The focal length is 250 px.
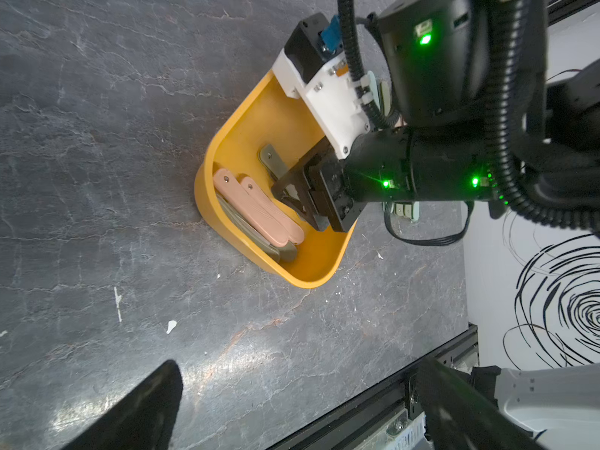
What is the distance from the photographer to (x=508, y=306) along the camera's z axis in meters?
0.652

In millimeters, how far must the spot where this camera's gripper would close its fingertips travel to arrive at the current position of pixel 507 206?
135

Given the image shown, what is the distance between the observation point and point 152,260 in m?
0.211

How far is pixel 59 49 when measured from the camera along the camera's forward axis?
0.184m

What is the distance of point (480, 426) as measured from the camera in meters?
0.064

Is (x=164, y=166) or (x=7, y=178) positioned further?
(x=164, y=166)

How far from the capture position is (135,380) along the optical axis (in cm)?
19.6

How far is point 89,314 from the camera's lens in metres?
0.182

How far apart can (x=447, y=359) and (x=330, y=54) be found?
61.1cm

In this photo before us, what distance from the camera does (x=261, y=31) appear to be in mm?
303

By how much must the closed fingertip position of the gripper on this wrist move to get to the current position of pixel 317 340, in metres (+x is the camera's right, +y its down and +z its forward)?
(0.022, 0.088, 0.227)

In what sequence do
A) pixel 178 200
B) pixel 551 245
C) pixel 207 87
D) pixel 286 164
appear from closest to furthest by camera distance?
pixel 178 200
pixel 207 87
pixel 286 164
pixel 551 245

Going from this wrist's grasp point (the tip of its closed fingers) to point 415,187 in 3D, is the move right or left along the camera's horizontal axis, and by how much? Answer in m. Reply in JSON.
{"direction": "right", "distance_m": 0.077}

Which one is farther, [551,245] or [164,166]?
[551,245]

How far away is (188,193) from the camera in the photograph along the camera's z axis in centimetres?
23.5

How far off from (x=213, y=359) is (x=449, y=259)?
592 mm

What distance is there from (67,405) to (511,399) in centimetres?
53.4

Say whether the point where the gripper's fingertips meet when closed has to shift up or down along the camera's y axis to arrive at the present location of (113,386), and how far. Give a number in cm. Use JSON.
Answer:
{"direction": "down", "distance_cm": 6.3}

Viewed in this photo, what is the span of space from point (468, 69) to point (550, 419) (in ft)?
1.463

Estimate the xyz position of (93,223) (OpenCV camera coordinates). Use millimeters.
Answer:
(-156, -1, 188)

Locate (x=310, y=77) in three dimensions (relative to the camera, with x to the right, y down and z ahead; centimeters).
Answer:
(0.7, -10.1, 18.5)

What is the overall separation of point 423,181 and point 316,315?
22.0cm

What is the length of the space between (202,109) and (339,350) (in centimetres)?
32.4

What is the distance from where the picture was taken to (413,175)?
0.163 m

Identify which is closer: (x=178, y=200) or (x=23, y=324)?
(x=23, y=324)

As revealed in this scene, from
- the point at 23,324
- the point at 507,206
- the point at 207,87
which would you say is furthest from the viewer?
the point at 207,87

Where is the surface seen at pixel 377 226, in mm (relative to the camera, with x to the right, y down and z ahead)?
(131, 2, 430)
